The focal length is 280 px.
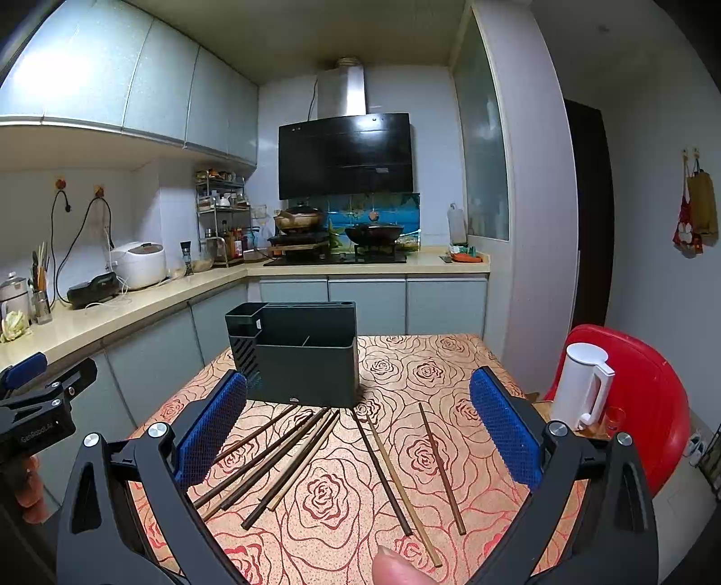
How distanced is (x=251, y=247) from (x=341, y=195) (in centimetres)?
68.4

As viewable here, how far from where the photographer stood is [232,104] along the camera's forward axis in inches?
52.36

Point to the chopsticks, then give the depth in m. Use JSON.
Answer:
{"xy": [286, 474], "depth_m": 0.285}

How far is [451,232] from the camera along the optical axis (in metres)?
1.619

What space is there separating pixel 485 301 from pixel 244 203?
5.199 ft

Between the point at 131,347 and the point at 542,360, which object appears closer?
the point at 131,347

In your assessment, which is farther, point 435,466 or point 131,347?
point 131,347

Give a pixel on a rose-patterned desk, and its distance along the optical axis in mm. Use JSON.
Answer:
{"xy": [433, 360], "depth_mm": 579}

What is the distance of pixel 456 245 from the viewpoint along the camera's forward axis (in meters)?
1.605

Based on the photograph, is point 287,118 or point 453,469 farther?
point 287,118

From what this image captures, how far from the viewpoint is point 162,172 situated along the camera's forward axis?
1091mm

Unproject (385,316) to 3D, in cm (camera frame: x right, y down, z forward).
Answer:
(13.1, 9.8, 130.5)

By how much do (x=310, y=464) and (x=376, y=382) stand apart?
0.228 m

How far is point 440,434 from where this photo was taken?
1.166 feet

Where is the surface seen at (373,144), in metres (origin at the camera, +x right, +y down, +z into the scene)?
(0.095, -0.918, 1.512)

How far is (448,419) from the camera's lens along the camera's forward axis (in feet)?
1.266

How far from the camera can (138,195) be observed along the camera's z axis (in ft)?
3.649

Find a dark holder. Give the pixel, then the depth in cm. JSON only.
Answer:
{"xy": [307, 360], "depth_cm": 41.7}

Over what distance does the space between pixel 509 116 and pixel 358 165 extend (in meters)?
0.991

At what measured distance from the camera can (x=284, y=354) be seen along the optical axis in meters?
0.418
